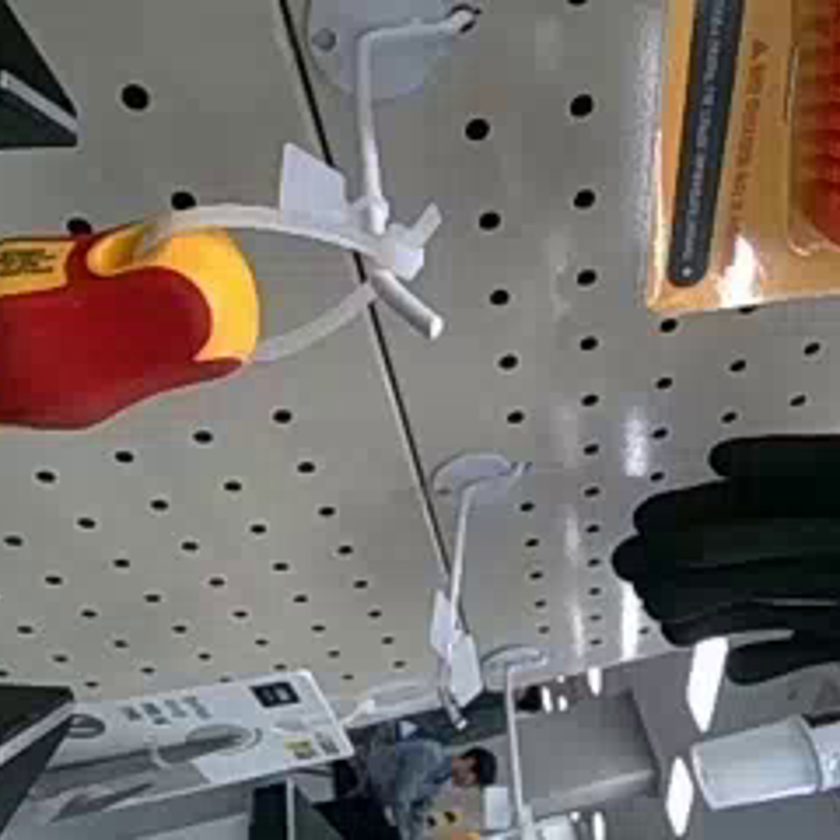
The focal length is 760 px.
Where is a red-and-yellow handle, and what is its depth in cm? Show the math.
Pixel: (64, 327)
Edge pixels: (13, 244), (38, 427)
Size in pixels = sqrt((38 - 13)^2 + (427 - 244)^2) = 185 px
Physical size: about 3.0 cm
Distance from the camera = focal length * physical size / size in pixels = 760 * 3.0 / 185 = 12.3 cm
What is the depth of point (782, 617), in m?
0.270
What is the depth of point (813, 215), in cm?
13.8
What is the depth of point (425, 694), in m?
0.453
